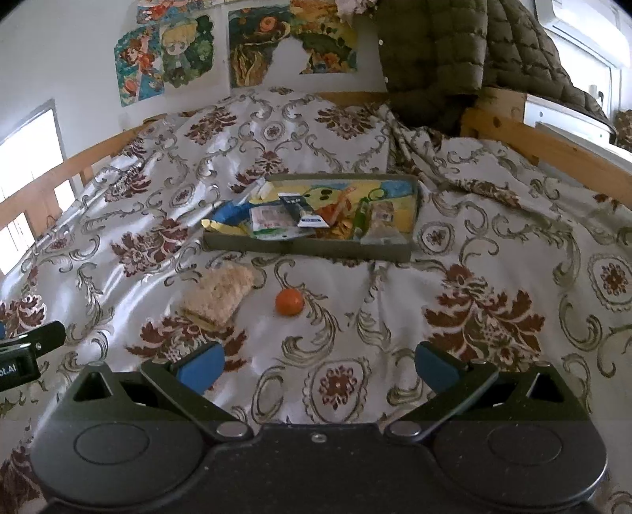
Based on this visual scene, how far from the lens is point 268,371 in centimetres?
29.9

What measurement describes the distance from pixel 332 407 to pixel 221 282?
0.759 ft

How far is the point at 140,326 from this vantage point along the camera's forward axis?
0.336m

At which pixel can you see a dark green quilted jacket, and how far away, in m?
(454, 51), 0.543 m

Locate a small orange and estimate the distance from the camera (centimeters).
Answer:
[290,301], 35.9 centimeters

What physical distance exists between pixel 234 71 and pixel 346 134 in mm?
698

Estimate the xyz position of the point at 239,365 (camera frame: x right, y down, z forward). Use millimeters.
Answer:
(-87, 101, 303)

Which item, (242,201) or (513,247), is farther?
(242,201)

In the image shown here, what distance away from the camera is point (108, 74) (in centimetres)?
89.3

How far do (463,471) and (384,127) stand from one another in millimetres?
880

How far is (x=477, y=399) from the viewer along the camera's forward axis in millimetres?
66

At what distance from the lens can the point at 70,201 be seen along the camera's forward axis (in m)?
1.132

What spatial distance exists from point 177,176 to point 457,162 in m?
0.663

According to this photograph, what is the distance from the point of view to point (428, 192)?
51.2cm

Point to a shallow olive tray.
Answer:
[308, 250]

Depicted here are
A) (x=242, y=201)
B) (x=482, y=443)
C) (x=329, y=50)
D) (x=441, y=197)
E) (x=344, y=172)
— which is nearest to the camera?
(x=482, y=443)

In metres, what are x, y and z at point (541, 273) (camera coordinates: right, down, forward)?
(0.284, 0.000, 0.301)

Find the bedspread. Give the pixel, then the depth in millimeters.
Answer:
(493, 245), 378 millimeters

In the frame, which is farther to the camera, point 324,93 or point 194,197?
point 324,93

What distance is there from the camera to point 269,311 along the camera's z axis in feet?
1.222

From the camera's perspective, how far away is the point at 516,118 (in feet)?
1.608
